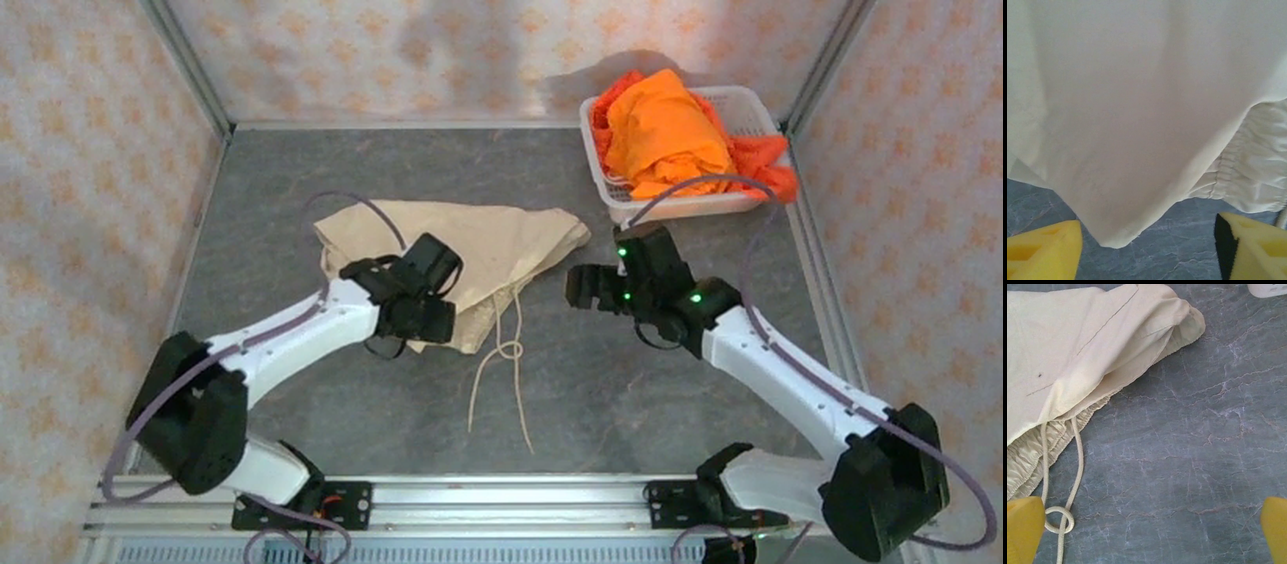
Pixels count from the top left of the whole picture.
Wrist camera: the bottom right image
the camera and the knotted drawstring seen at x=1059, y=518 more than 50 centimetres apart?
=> No
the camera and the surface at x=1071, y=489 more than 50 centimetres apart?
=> No
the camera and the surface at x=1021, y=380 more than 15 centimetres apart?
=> Yes
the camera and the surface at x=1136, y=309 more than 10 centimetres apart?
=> Yes
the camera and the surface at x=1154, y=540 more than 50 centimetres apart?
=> No
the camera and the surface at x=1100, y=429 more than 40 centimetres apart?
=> No
